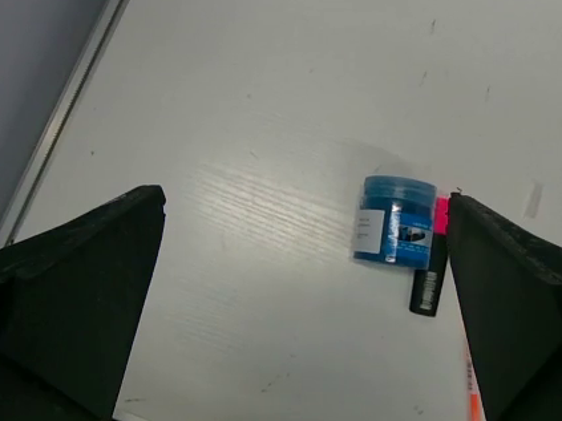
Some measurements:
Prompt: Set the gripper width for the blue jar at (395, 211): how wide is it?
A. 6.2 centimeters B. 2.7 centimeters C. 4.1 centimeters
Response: A. 6.2 centimeters

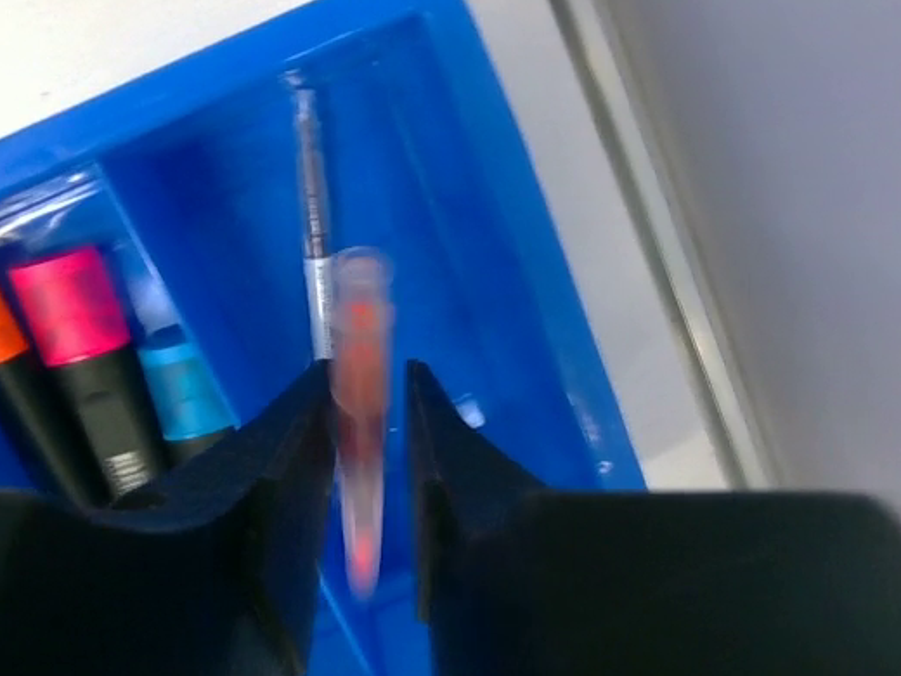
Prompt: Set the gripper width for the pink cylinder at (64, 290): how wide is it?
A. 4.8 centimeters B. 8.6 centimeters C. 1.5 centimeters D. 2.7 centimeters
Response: D. 2.7 centimeters

